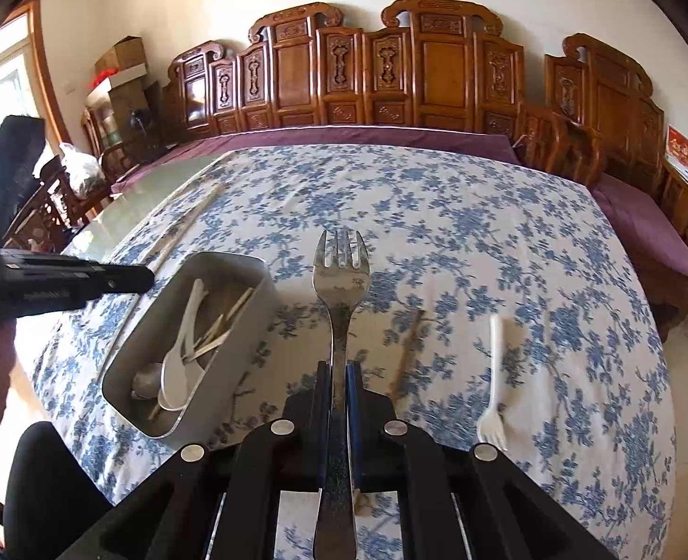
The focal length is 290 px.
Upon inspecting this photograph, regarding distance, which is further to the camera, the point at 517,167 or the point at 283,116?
the point at 283,116

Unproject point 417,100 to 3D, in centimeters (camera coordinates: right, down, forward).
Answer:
(32.2, -79.1, 106.5)

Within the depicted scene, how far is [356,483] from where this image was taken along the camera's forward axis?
2.44 inches

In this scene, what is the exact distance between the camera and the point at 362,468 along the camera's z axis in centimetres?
6.3

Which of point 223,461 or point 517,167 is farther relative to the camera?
point 517,167

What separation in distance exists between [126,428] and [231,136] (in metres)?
1.555

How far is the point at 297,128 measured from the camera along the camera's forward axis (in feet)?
4.105

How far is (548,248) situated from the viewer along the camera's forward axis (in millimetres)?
351

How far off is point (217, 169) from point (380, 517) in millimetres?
789

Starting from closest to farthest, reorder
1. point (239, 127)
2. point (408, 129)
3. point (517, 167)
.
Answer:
point (517, 167) < point (408, 129) < point (239, 127)

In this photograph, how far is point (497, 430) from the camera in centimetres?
19.7

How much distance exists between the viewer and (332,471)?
74 millimetres

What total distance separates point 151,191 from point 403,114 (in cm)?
104.5

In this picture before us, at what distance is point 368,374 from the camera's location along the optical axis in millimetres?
255

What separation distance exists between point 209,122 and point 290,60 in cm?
65.8

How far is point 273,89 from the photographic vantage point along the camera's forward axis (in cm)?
124.1

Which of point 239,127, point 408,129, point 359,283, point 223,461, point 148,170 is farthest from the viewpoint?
point 239,127

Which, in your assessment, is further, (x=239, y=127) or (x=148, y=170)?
(x=239, y=127)

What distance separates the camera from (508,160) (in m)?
0.824

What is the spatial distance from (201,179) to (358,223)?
47.9 cm

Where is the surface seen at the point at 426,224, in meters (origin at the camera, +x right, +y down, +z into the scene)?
(0.120, -0.081, 0.405)

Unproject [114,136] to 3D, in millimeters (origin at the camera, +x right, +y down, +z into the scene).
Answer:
(-1511, -999, 1298)

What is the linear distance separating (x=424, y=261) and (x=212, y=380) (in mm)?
273
